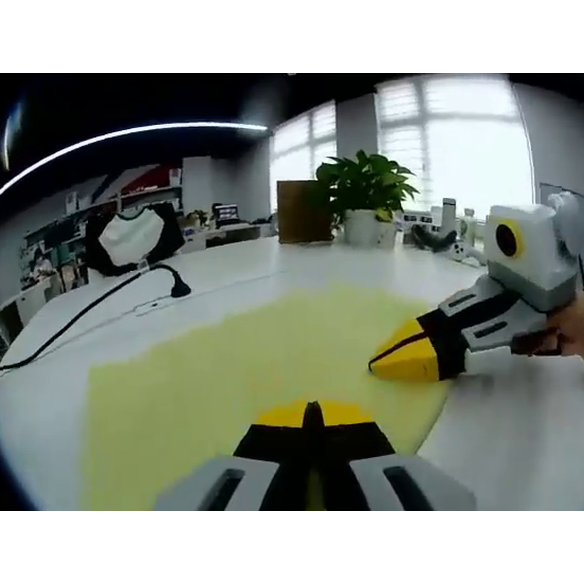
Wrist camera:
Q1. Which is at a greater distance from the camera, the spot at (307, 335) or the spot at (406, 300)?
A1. The spot at (406, 300).

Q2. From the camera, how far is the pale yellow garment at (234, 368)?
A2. About 16.3 centimeters.

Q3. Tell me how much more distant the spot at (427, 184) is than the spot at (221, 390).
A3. About 166.1 centimeters.

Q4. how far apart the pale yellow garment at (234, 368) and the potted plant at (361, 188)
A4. About 74.0 centimeters.

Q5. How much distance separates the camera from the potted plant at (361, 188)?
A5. About 69.8 centimeters.

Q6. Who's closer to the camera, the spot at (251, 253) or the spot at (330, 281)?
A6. The spot at (330, 281).

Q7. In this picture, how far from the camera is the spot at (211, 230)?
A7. About 280.1 centimeters.

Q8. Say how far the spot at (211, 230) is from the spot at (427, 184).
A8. About 269.3 centimeters.

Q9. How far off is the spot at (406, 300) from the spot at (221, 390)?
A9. About 24.1 centimeters.

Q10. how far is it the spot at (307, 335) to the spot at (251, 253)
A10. About 53.6 centimeters.

